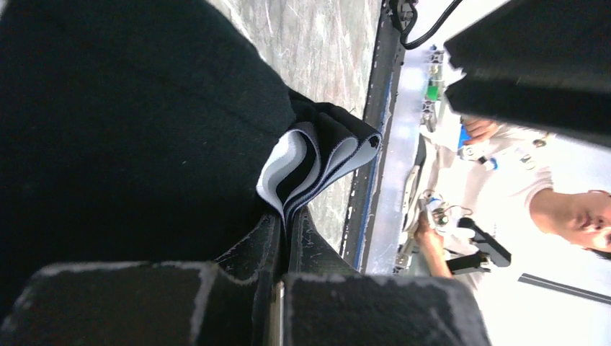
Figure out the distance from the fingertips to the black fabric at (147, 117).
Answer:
About 3.5 inches from the black fabric at (147, 117).
